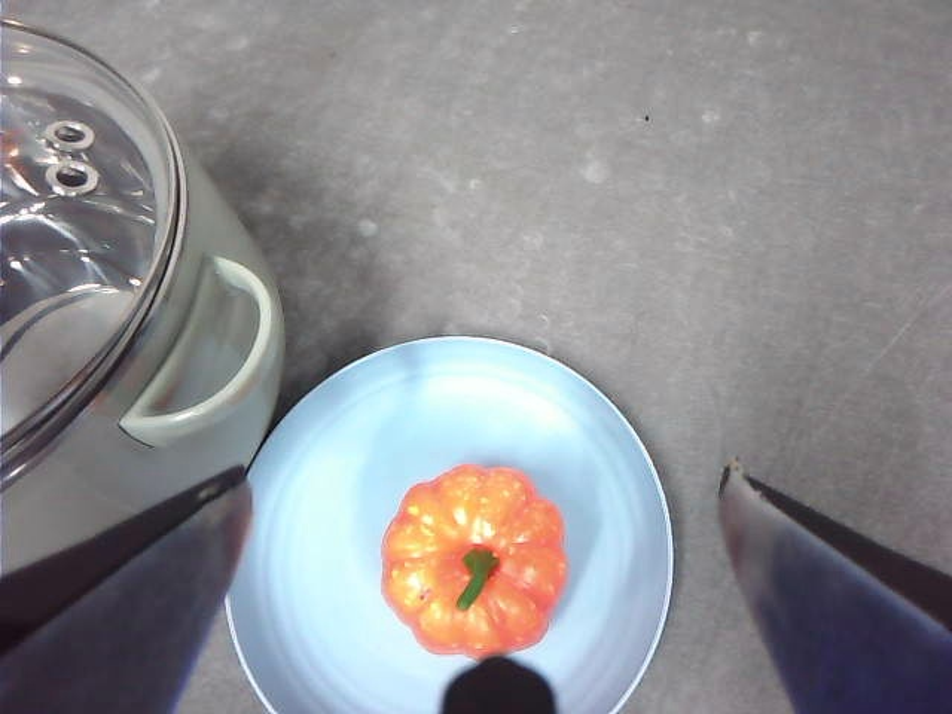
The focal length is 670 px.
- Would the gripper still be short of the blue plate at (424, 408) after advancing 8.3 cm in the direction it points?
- yes
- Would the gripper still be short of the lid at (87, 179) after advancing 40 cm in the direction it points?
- no
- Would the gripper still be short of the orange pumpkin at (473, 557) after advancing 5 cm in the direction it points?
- yes
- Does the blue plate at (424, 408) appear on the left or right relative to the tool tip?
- left
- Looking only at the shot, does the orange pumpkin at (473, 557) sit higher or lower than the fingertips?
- lower
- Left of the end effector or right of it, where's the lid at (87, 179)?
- left
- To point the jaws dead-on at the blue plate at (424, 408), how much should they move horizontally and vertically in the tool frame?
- left by 3.2 cm and down by 8.0 cm
